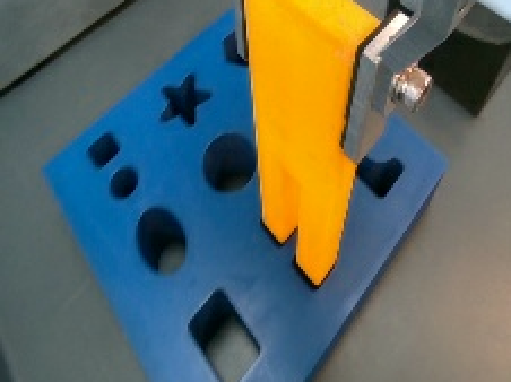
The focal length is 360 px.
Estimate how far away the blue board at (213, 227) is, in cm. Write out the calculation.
True size ≈ 23.5 cm
Opposite edges: (79, 138), (348, 317)
Size in pixels = √((348 - 79)² + (317 - 138)²) = 323 px
Distance from the camera = focal length · true size / size in pixels = 360 · 23.5 / 323 = 26.2 cm
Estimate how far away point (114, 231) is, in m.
0.253
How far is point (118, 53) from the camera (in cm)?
40.1
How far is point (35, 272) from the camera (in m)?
0.295
